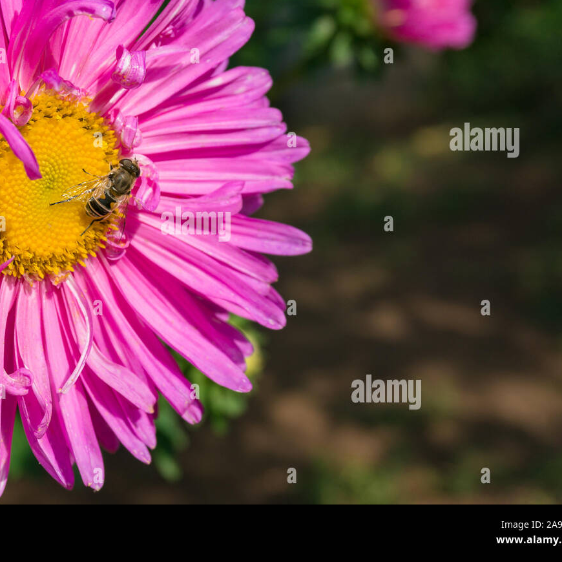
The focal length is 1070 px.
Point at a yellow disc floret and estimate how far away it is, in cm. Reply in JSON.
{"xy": [30, 201], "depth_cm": 17.2}
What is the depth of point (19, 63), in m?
0.163
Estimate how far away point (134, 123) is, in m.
0.172
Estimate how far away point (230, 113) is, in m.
0.170
